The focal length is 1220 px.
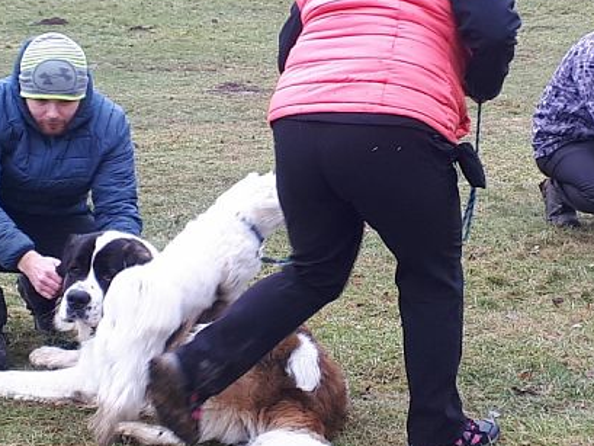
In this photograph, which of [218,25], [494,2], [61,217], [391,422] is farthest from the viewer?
[218,25]

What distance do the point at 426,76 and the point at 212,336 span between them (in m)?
0.97

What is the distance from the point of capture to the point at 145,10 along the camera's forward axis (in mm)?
17887

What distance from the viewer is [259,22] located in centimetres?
1728

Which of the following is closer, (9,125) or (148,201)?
(9,125)

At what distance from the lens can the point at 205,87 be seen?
1260 cm

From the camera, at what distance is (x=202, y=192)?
26.1ft

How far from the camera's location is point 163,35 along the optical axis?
1604 cm

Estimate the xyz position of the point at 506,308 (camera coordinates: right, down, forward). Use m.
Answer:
(0.97, 0.40, 5.63)

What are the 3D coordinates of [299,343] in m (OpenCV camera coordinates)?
(0.01, 0.41, 4.16)

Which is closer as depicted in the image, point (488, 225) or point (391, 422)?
point (391, 422)

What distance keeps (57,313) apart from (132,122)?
6.35 m

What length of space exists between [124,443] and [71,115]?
1362mm

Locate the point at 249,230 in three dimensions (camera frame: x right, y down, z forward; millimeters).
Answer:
(-154, 23, 3969)

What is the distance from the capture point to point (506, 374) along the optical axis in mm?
4752

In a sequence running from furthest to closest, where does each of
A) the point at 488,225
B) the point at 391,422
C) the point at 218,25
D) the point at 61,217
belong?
1. the point at 218,25
2. the point at 488,225
3. the point at 61,217
4. the point at 391,422

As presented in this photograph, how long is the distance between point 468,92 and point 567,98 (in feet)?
10.8

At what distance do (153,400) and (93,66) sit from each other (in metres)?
10.8

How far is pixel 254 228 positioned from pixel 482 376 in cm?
128

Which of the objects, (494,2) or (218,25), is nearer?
(494,2)

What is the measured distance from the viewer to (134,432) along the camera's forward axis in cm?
414

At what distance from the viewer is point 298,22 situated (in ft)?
12.1

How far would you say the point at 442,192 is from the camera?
3.49 metres
